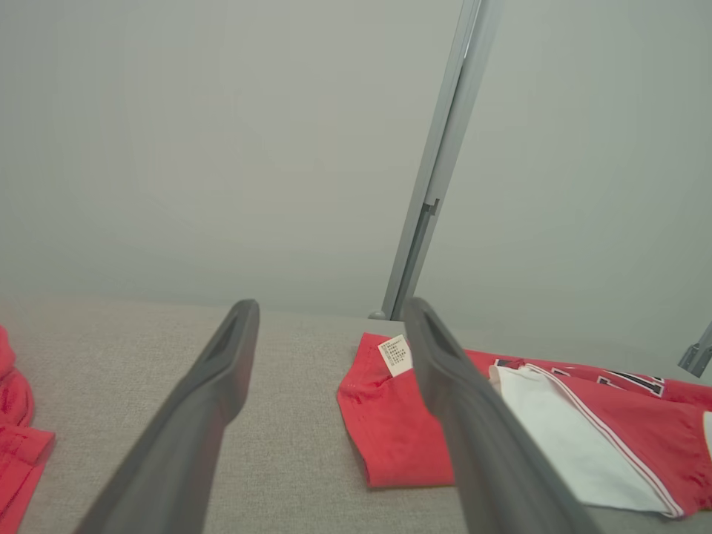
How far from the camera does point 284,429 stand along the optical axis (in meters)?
0.28

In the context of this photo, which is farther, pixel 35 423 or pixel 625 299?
pixel 625 299

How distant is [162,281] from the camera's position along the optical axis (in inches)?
25.35

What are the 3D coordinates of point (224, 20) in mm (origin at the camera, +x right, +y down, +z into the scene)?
(-195, -367, 520)

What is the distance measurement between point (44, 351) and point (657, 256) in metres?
1.16

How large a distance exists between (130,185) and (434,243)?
1.881 feet

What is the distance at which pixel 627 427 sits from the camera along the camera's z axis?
1.094ft

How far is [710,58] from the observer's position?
73.8 cm

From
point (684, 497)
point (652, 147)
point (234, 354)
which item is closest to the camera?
point (234, 354)

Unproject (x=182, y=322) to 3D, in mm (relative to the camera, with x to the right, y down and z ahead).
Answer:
(-188, 60, 388)

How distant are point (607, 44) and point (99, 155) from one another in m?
0.92

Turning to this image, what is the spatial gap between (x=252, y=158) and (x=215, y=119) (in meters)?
0.08

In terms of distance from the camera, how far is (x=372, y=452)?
0.870ft

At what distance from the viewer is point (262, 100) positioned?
1.892 feet

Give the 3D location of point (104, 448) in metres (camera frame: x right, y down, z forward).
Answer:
(-0.162, 0.117, 0.227)

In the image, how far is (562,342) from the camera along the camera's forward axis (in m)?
0.58

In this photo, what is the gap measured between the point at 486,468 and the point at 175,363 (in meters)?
0.32

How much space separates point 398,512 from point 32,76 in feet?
2.27

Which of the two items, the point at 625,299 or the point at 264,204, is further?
the point at 625,299

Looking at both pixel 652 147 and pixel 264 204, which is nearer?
pixel 264 204

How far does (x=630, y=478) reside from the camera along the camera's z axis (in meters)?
0.29

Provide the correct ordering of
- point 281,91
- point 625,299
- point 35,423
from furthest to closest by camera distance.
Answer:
point 625,299 → point 281,91 → point 35,423

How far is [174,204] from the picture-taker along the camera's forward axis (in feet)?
1.97
